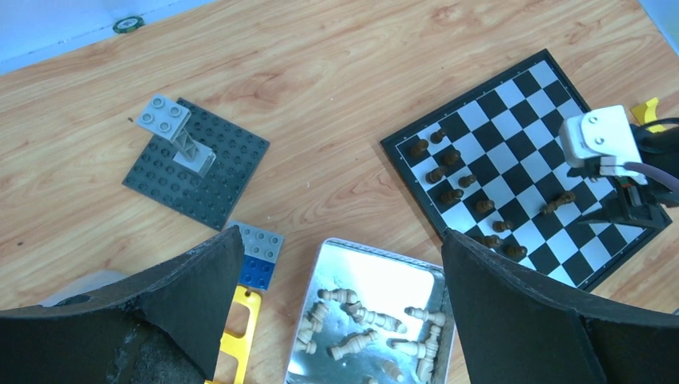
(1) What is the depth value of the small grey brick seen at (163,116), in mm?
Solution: 293 millimeters
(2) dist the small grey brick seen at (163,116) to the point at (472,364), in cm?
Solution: 29.3 centimeters
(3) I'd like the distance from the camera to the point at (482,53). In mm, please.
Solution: 533 millimeters
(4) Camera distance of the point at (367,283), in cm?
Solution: 42.8 centimeters
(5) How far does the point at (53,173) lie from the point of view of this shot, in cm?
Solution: 40.1 centimeters
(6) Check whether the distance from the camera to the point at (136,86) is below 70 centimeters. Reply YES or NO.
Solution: YES
